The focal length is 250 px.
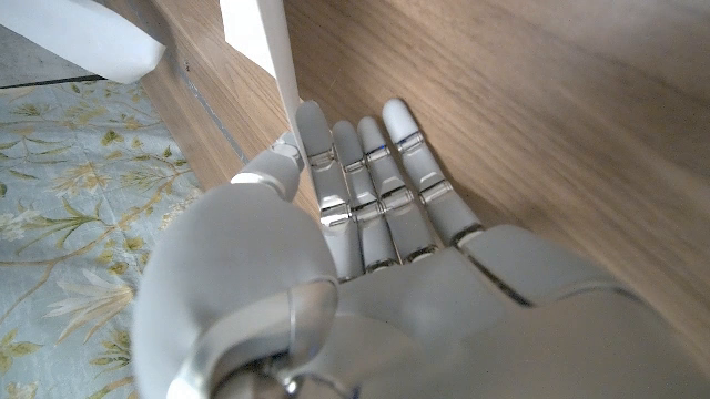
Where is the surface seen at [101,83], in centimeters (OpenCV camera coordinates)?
(-75.1, -34.0, 74.7)

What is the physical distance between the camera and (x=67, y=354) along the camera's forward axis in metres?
0.344

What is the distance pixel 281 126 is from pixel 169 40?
33.8 cm

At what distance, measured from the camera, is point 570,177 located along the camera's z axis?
105mm

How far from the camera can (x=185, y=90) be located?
0.443m

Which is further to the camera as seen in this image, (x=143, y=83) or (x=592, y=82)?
(x=143, y=83)

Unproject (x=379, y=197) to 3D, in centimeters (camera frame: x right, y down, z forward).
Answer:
(1.5, -0.4, 12.1)

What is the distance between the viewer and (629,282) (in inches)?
4.03

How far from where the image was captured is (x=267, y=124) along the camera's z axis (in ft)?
0.897

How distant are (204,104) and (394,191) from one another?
0.403 meters

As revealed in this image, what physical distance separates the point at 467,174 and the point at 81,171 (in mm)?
786

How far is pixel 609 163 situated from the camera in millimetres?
95

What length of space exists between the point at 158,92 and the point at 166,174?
190mm

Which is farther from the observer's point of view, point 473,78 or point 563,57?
point 473,78

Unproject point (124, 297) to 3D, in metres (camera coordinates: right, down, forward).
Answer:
(-0.374, 0.140, 0.411)

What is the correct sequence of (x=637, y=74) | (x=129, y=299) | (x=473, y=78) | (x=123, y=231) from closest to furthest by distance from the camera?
(x=637, y=74), (x=473, y=78), (x=129, y=299), (x=123, y=231)

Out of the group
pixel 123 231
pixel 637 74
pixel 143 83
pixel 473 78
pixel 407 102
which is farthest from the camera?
pixel 143 83

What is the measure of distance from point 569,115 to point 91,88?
3.572ft

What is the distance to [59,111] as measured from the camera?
0.641m

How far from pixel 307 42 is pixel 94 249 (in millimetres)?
546

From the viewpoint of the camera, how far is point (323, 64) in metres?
0.184

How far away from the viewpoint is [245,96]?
0.289 metres

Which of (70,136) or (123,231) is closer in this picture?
(123,231)
